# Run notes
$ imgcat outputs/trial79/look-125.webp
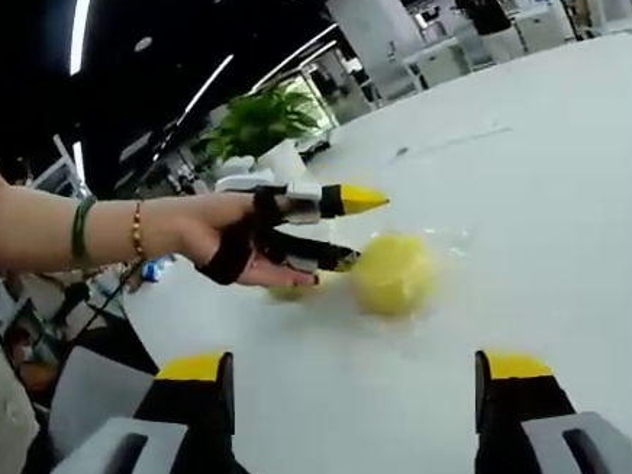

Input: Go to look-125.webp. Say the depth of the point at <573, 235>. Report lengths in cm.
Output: 19.6
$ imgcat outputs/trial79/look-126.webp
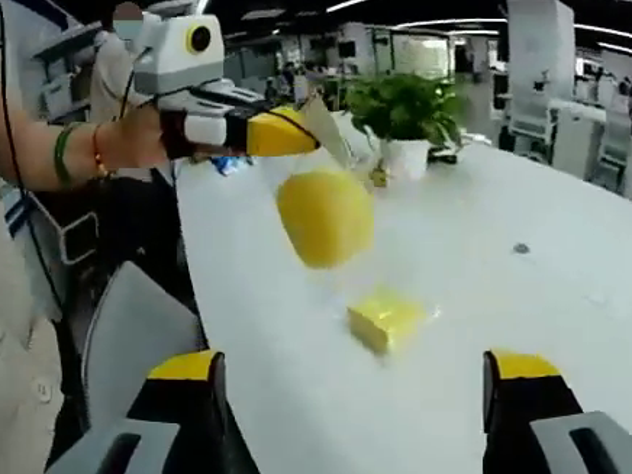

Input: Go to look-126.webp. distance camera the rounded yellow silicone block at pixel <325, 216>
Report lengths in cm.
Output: 20.6
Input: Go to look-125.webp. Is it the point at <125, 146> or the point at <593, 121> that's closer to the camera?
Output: point at <593, 121>
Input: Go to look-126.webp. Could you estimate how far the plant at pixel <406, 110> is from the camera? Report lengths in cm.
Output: 73.6
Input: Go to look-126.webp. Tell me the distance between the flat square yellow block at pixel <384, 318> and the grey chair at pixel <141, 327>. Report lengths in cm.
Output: 33.7
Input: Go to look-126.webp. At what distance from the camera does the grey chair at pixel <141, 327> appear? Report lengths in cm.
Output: 35.7
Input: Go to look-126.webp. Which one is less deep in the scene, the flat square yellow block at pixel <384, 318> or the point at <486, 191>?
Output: flat square yellow block at pixel <384, 318>
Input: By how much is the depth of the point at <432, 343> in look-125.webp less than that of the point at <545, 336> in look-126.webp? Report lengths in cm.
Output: 12.7
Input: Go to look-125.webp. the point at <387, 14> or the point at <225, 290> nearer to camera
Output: point at <225, 290>
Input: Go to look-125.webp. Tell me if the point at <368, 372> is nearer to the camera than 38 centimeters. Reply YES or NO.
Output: YES
